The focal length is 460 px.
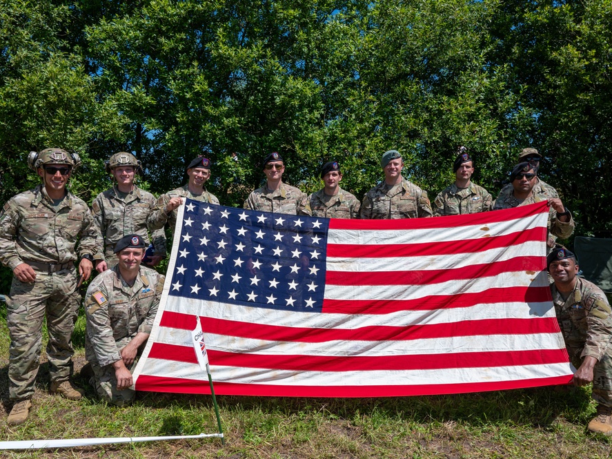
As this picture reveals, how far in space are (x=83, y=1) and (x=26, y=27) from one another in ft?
3.58

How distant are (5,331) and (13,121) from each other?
301 centimetres

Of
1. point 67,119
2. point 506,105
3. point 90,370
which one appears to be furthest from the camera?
point 506,105

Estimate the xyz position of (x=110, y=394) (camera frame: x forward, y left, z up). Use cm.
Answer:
(426, 181, -152)

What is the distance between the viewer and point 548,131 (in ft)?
26.6

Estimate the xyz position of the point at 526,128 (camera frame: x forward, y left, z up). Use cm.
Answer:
(803, -388, 177)

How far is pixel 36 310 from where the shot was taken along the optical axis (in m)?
4.27

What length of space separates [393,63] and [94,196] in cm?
538

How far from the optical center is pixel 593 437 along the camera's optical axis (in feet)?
12.4

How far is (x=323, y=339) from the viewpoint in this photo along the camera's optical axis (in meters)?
4.24

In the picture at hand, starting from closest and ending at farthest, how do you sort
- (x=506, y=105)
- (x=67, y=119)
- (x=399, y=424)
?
(x=399, y=424)
(x=67, y=119)
(x=506, y=105)

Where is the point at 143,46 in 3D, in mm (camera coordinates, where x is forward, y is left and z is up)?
(7215, 2550, 2865)

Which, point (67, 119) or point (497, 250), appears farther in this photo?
point (67, 119)

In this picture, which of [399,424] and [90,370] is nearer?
[399,424]

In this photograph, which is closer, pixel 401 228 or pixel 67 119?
pixel 401 228

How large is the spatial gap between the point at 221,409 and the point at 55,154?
2.80 meters

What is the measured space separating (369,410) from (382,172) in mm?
4072

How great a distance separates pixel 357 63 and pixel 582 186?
15.2 feet

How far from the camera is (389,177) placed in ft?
18.3

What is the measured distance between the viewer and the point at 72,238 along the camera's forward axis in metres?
4.55

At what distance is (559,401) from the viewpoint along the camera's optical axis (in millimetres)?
4244

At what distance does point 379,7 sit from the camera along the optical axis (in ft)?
27.2

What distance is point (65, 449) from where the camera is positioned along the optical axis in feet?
12.1
